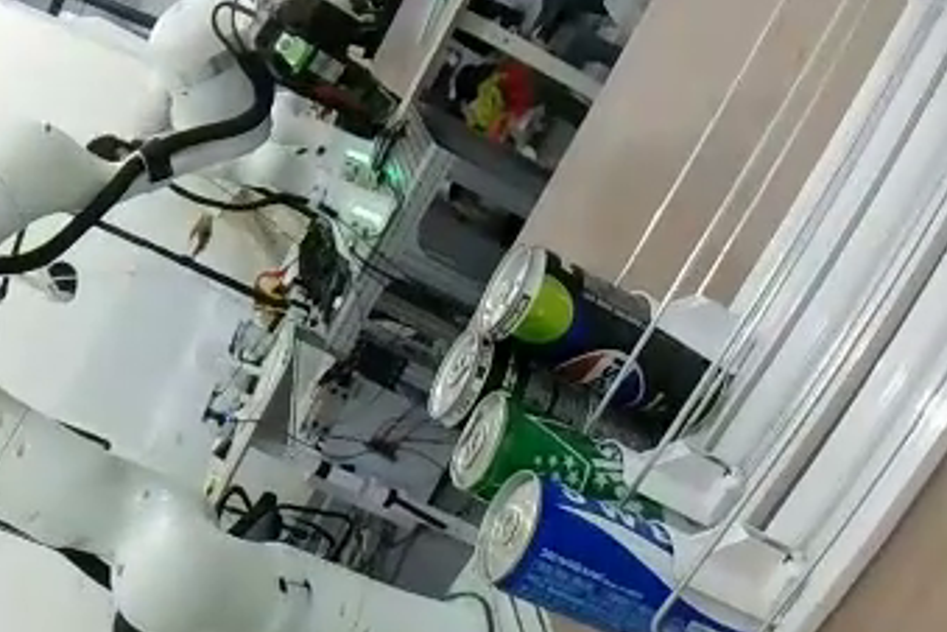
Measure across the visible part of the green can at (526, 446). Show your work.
True size ≈ 8.2 cm
Edges: (456, 446), (618, 446)
Size in the image = 618 - 456 = 162 px
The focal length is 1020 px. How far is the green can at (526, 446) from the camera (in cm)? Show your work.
Distance = focal length · true size / size in the image = 1020 · 8.2 / 162 = 51.6 cm
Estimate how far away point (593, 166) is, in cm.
91.1
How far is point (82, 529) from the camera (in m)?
0.932
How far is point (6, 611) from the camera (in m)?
3.355
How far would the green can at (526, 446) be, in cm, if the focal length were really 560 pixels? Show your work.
Distance = focal length · true size / size in the image = 560 · 8.2 / 162 = 28.3 cm
